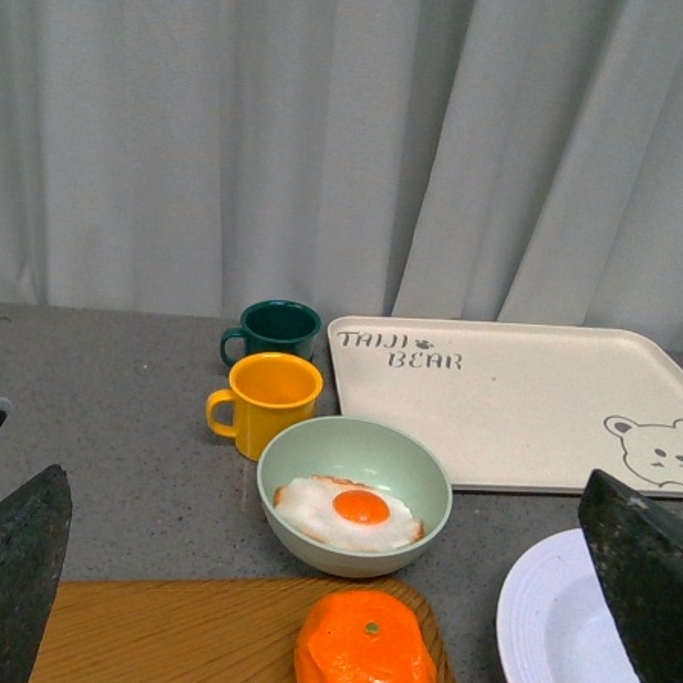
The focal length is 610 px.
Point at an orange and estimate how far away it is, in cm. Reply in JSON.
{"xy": [365, 660], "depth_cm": 30.2}
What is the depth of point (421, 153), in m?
0.638
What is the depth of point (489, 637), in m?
0.396
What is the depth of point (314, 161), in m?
0.633
